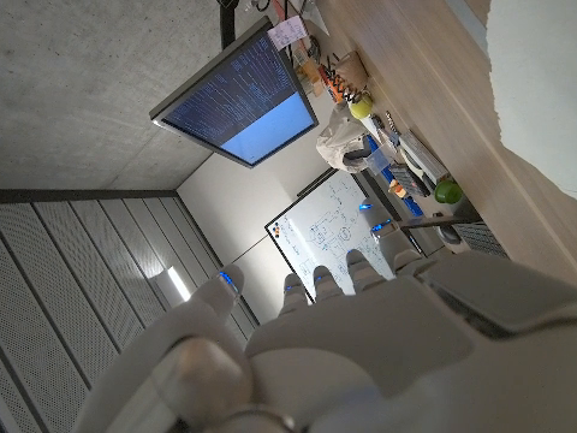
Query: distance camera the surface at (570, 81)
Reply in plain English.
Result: Looking through the camera, the surface at (570, 81) is about 18.5cm away.
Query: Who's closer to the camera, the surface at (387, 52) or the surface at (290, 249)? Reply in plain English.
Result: Comparing the surface at (387, 52) and the surface at (290, 249), the smaller distance from the camera belongs to the surface at (387, 52).
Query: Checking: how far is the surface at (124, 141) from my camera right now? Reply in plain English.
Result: The surface at (124, 141) lies at roughly 162.2cm from the camera.
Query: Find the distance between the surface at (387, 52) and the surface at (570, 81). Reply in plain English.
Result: The surface at (570, 81) lies at a distance from the surface at (387, 52) of about 27.7cm.
